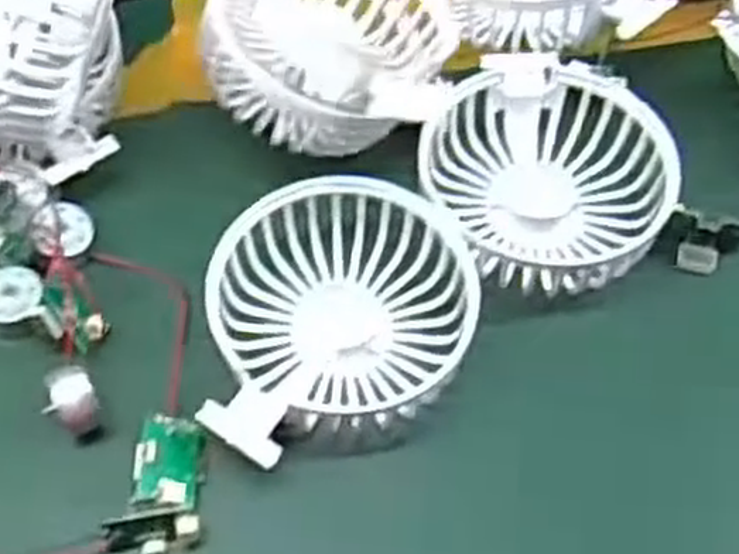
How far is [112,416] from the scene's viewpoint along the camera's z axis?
1.280 feet

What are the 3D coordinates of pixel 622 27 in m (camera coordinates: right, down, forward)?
(0.095, -0.095, 0.425)

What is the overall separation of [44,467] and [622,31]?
10.56 inches

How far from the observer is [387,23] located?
442 millimetres

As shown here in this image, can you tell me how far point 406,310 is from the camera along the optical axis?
0.394 meters

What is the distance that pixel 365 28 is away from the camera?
0.444m

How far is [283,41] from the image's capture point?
43.5 centimetres

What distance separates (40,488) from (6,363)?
4.7 cm

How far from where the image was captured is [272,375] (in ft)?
1.230

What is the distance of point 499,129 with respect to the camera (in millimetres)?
435

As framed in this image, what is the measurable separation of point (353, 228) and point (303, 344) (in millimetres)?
49

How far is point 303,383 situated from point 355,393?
0.018 metres

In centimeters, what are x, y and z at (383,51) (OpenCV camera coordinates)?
(0.5, -9.1, 44.2)

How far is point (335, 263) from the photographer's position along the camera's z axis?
15.76 inches

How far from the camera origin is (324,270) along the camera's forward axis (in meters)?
0.399

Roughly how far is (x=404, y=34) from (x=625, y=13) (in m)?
0.084

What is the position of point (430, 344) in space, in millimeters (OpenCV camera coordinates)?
(20, 23, 388)

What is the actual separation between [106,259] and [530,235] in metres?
0.156
